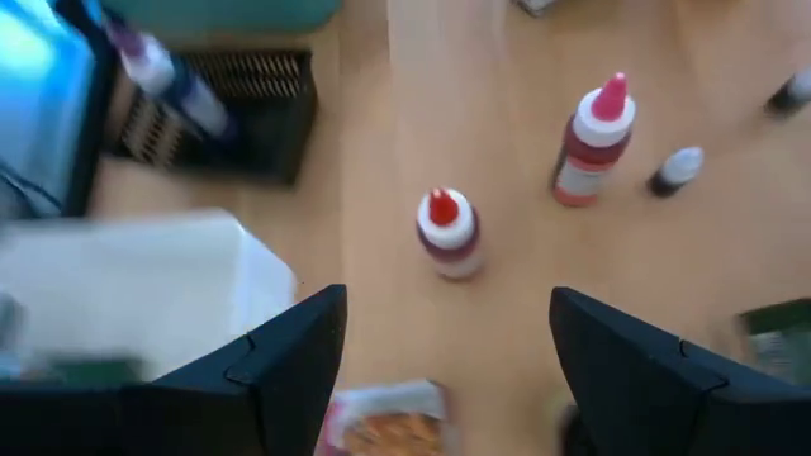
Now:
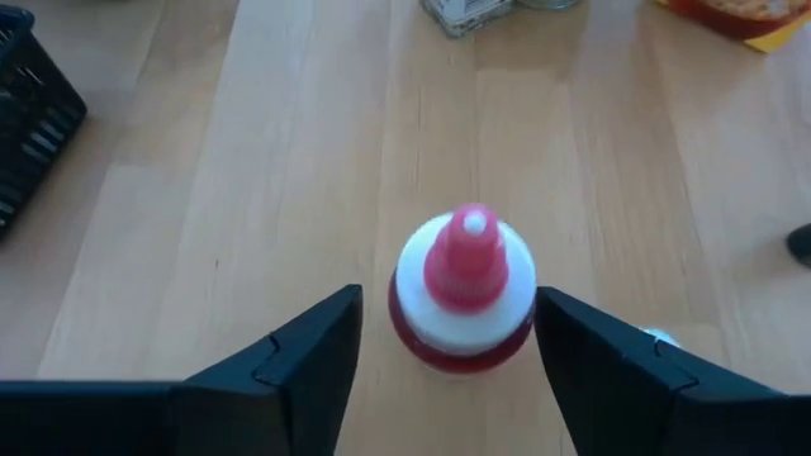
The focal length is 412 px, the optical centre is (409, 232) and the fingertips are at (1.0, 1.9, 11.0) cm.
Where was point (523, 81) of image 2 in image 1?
[587, 36]
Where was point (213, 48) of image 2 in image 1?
[380, 52]
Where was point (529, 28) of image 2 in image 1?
[584, 0]
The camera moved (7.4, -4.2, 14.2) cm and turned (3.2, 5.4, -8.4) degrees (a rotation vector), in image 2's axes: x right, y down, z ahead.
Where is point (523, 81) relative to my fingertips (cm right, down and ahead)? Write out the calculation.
In image 1: (587, 36)
Lens distortion: small, but the parallax is too slight for a reliable depth
Estimated depth ≈ 21.2 cm
Right of the camera = (x − centre x) × depth / focal length = (523 − 409) × 21.2 / 412 = 5.9 cm
Down from the camera = (y − centre y) × depth / focal length = (81 − 232) × 21.2 / 412 = -7.8 cm
Offset = (right, down, depth) − fingertips = (5.9, -7.8, 21.2) − (1.0, 1.9, 11.0) = (4.9, -9.7, 10.2) cm
Would the fingertips close on that exact spot? no
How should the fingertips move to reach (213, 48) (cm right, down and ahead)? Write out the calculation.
In image 1: (380, 52)
Lens distortion: small
Without the rotation = (380, 52) rotated by (-3.2, -5.4, 8.4) degrees = (367, 72)
Shift in x = 367 − 213 = 154 px
Pixels from centre = 367 − 409 = -42 px
Depth = (focal length × move right − pixels from centre × move ahead) / shift = (412 × 7.4 − (-42) × 14.2) / 154 = (3048.8 − (-596.4)) / 154 = 3645.2 / 154 = 23.7 cm
Right of the camera ≈ -11.4 cm
Down from the camera ≈ -10.7 cm
Offset = (right, down, depth) − fingertips = (-11.4, -10.7, 23.7) − (1.0, 1.9, 11.0) = (-12.4, -12.6, 12.7) cm
Would the fingertips close on that exact spot? no
